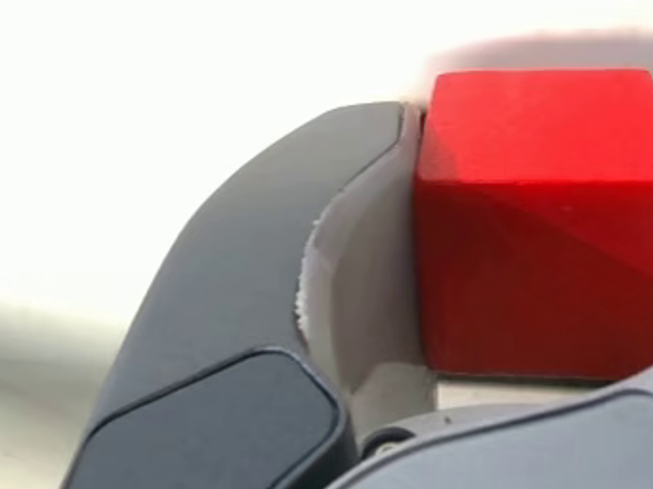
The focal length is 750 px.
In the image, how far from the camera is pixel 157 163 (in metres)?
0.221

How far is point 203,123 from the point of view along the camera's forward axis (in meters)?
0.208

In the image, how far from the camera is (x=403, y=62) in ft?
0.593

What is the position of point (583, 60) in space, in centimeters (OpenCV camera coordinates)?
(6.1, -4.4, 16.9)

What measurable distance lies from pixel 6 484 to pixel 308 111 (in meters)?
0.261

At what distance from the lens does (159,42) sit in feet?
0.639

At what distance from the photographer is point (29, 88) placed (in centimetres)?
21.5

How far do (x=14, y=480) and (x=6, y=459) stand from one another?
16 mm

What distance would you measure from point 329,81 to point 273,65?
0.015m

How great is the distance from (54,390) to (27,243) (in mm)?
77

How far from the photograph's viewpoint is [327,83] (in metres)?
0.190

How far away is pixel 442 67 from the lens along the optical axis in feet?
0.588

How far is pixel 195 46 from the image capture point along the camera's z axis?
0.193 meters

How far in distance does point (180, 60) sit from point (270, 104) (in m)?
0.026

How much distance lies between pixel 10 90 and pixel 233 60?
0.069 meters

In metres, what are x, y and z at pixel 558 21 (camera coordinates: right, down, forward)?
(0.054, -0.051, 0.164)

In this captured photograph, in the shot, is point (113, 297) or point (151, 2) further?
point (113, 297)

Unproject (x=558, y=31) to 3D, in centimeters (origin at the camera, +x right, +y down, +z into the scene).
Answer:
(5.4, -5.0, 16.6)

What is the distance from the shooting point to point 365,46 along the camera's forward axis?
18.0cm
